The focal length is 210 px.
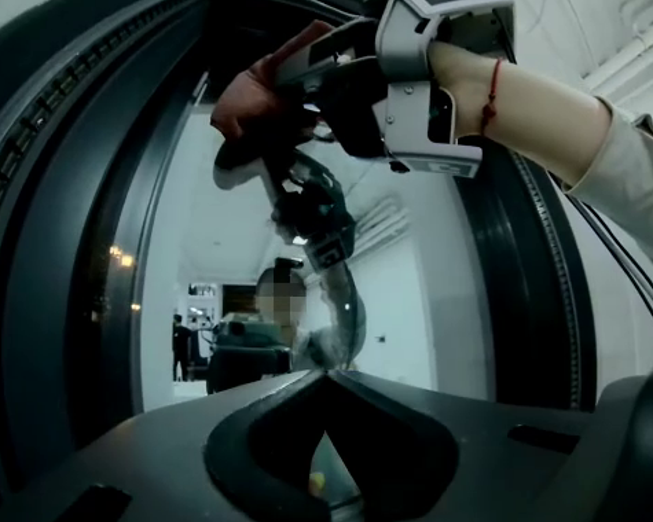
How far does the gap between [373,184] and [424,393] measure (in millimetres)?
2447

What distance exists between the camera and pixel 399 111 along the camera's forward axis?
114 millimetres

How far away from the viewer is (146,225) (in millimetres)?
200

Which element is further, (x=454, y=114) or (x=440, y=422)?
(x=454, y=114)

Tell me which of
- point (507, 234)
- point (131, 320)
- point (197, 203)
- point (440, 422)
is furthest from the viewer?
point (197, 203)

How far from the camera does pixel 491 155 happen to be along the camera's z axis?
0.41 metres

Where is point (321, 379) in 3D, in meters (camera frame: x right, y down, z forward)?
(-0.003, 0.060, 0.095)

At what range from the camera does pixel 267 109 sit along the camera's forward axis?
0.497ft

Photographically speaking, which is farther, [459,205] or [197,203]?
[197,203]

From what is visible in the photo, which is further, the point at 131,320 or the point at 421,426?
the point at 131,320

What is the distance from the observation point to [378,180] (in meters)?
2.22

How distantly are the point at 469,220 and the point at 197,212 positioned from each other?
287.0cm

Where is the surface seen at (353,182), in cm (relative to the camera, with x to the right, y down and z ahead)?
(30.7, -88.0, 223.3)

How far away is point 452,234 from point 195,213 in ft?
9.42

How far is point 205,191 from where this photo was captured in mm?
2082

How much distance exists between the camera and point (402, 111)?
114 mm

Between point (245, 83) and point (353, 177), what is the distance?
218.3 cm

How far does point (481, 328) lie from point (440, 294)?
17.8 cm

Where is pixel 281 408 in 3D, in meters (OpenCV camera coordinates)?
(-0.018, 0.058, 0.070)

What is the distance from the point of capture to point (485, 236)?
44.5cm

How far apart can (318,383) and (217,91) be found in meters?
0.62

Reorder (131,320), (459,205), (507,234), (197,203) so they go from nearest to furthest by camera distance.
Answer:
(131,320), (507,234), (459,205), (197,203)

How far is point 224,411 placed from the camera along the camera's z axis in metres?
0.06
